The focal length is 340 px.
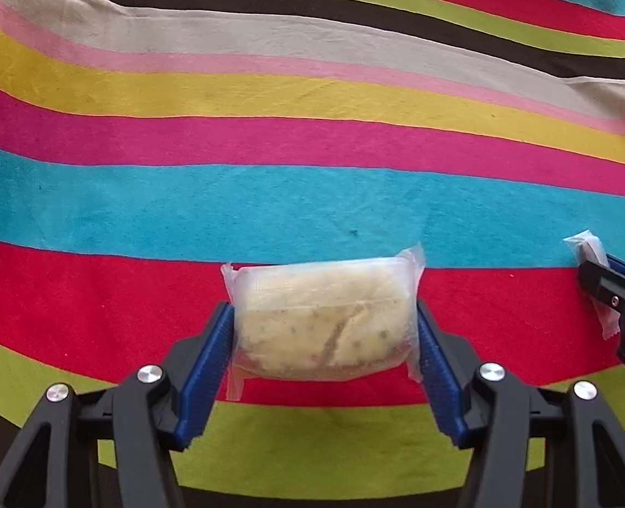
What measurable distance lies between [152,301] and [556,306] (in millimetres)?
220

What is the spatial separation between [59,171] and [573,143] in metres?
0.42

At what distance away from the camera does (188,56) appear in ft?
0.75

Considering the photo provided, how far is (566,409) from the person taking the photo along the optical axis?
5.9cm

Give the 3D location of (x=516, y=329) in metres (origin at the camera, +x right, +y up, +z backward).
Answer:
(0.105, -0.042, -0.151)

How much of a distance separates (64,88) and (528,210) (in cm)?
36.0

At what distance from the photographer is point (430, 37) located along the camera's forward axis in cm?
26.6

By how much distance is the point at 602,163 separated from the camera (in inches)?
8.44

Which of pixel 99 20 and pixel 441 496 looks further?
pixel 99 20

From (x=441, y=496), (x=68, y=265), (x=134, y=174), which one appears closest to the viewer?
(x=441, y=496)

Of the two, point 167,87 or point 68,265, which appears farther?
point 167,87

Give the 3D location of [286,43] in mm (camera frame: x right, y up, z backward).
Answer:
(-23, 173, -241)

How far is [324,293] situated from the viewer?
0.363 ft

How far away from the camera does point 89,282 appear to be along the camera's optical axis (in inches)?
6.25

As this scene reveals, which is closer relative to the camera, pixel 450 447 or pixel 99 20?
pixel 450 447

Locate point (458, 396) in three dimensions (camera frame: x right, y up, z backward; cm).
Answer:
(3.4, -3.5, -7.0)

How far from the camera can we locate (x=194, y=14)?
0.24m

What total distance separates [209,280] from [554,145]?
0.28 metres

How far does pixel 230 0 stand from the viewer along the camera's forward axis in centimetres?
24.8

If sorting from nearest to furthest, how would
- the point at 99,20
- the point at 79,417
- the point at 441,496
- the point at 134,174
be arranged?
1. the point at 79,417
2. the point at 441,496
3. the point at 134,174
4. the point at 99,20

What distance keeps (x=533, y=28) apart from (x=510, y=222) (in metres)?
0.32

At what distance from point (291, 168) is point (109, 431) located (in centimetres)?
16.7

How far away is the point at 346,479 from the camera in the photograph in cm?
12.1
